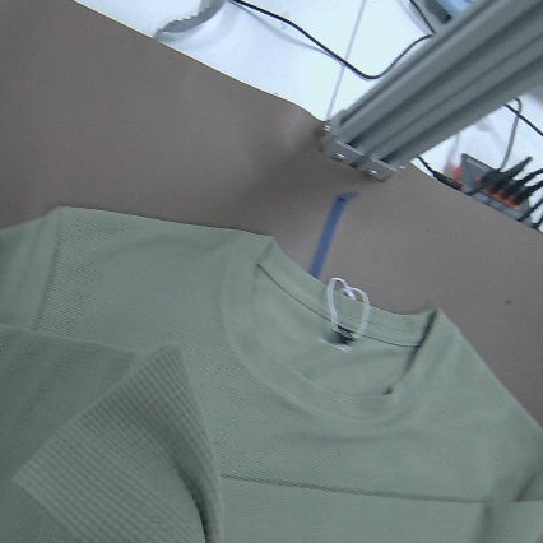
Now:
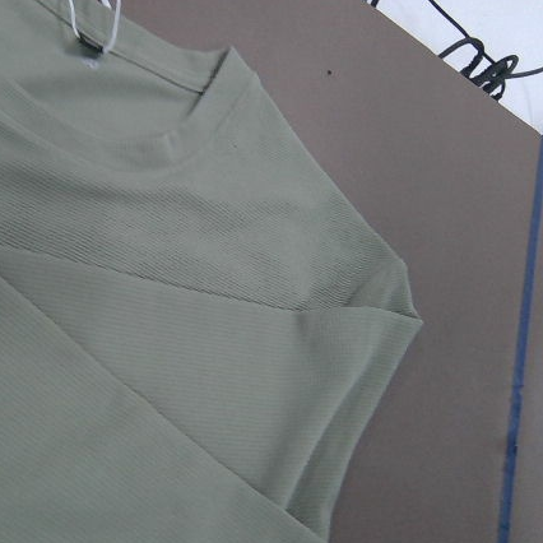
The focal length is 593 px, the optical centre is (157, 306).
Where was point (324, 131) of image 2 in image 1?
[505, 356]
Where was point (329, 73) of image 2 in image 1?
[508, 303]
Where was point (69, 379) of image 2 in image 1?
out of view
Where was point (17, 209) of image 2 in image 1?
[303, 460]
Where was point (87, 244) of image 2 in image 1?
[345, 476]
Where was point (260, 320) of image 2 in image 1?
[459, 514]
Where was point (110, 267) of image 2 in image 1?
[360, 490]
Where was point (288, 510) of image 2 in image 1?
out of view
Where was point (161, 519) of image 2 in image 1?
out of view
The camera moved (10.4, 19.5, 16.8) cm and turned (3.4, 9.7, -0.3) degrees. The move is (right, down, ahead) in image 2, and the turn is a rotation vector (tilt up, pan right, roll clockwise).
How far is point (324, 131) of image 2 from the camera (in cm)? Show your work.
Match in image 1: (505, 356)
Lens distortion: small
With the camera's turn undone = (505, 356) rotated by (-3.4, -9.7, 0.3) degrees = (383, 388)
Parallax in y = 388 − 131 = 257 px
Pixels from centre = 388 − 306 = 82 px
Depth = (focal length × move down − pixels from centre × move ahead) / parallax = (593 × 19.5 − 82 × 16.8) / 257 = (11563.5 − 1377.6) / 257 = 10185.9 / 257 = 39.6 cm
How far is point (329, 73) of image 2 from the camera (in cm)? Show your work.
Match in image 1: (508, 303)
Lens distortion: small
With the camera's turn undone = (508, 303) rotated by (-3.4, -9.7, 0.3) degrees = (384, 339)
Parallax in y = 339 − 73 = 266 px
Pixels from centre = 339 − 306 = 33 px
Depth = (focal length × move down − pixels from centre × move ahead) / parallax = (593 × 19.5 − 33 × 16.8) / 266 = (11563.5 − 554.4) / 266 = 11009.1 / 266 = 41.4 cm
